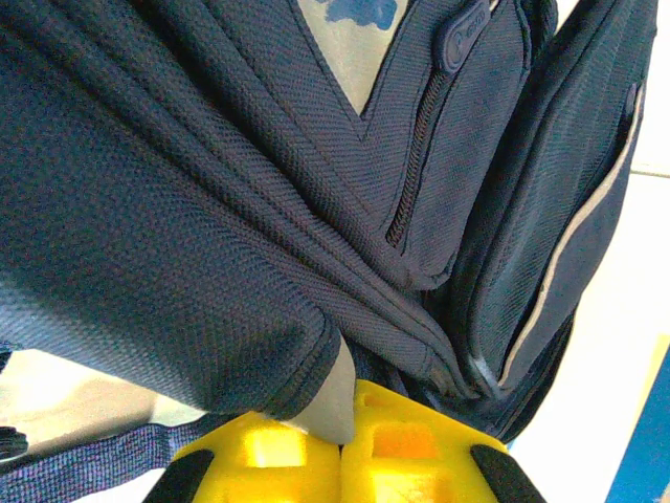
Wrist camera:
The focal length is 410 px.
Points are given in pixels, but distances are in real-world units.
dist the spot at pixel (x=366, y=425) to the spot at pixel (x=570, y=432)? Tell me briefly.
It's about 715 millimetres.
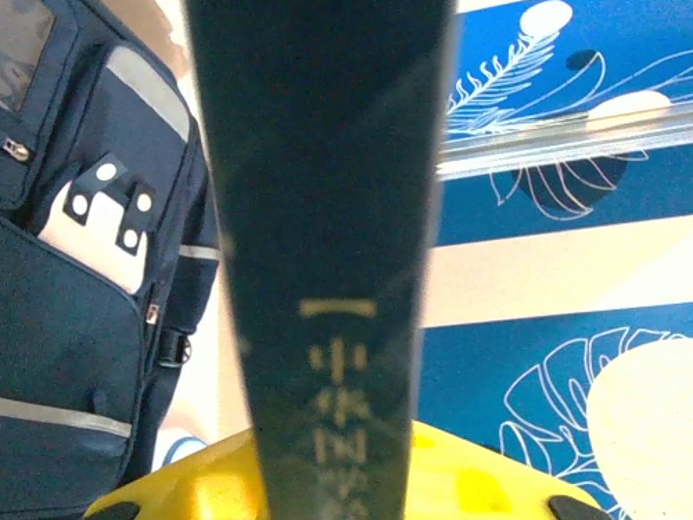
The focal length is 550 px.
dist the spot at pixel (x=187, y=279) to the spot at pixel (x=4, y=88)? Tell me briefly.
It's about 239 millimetres.
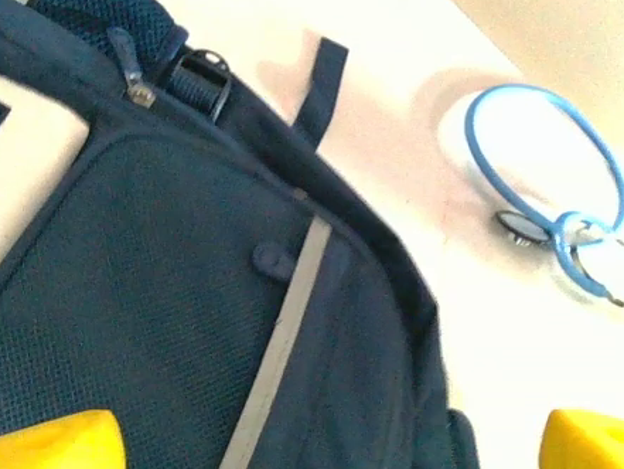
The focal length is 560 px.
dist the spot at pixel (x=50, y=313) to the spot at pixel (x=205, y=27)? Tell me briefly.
It's about 255 millimetres.
